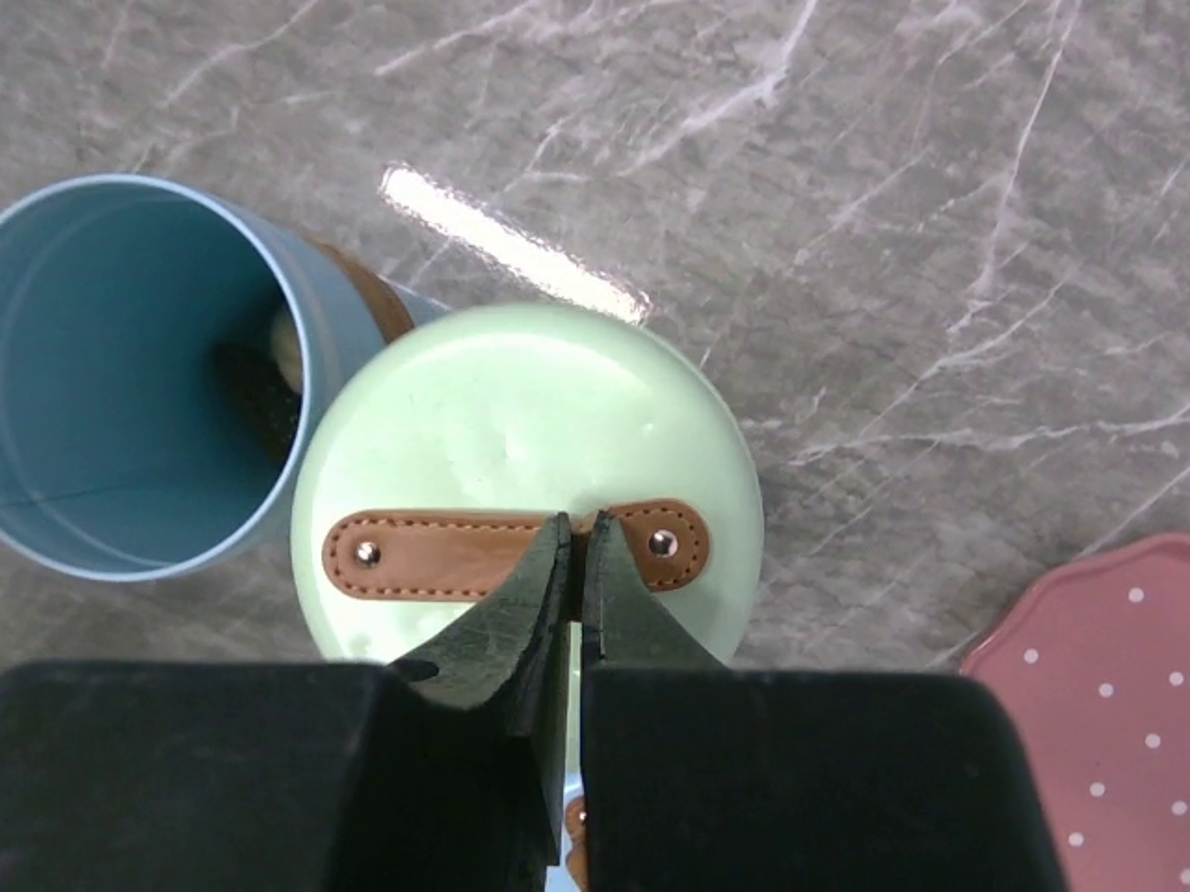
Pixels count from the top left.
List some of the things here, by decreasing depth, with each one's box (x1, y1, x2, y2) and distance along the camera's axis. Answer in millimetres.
1. pink polka dot plate: [961, 535, 1190, 892], 316 mm
2. blue cup: [0, 175, 383, 582], 242 mm

